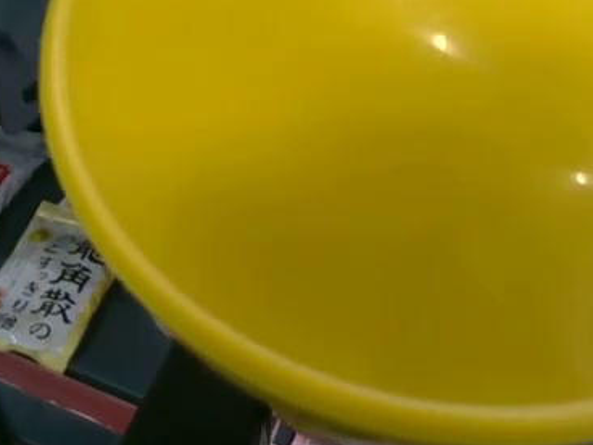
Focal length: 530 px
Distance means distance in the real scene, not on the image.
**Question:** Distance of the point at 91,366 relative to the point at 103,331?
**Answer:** 40 mm

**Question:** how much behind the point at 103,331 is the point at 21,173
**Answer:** 140 mm

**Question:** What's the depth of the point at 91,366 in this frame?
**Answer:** 550 mm

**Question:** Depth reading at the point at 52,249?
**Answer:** 619 mm

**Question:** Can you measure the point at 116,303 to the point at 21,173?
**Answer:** 254 mm

